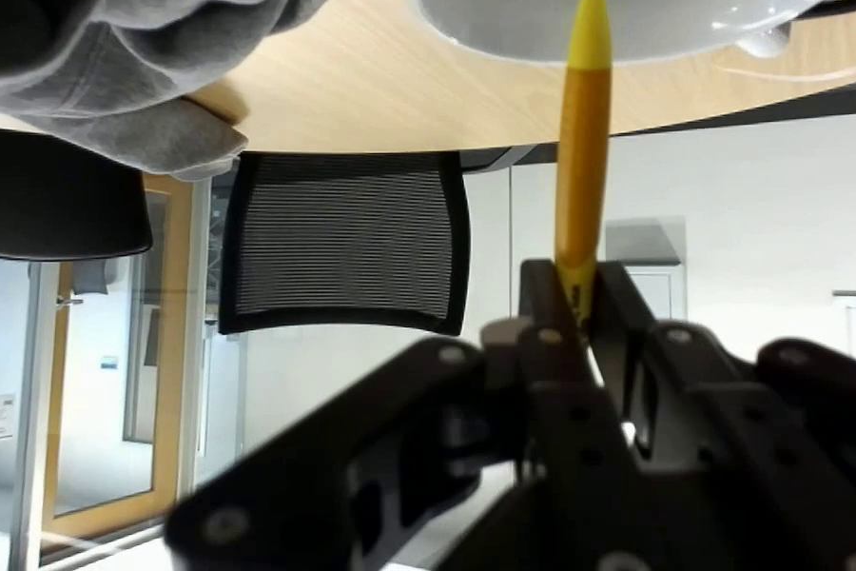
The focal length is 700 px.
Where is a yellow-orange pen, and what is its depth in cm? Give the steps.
Pixel: (582, 142)
Edge pixels: (558, 154), (607, 157)
Span in the image = √((607 − 558)² + (157 − 154)²) = 49 px
True span ≈ 1.1 cm
Distance from the camera = focal length × true span ÷ span in the image = 700 × 1.1 ÷ 49 = 15.7 cm
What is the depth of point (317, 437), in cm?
9.9
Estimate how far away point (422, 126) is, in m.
0.65
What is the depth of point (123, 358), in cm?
427.4
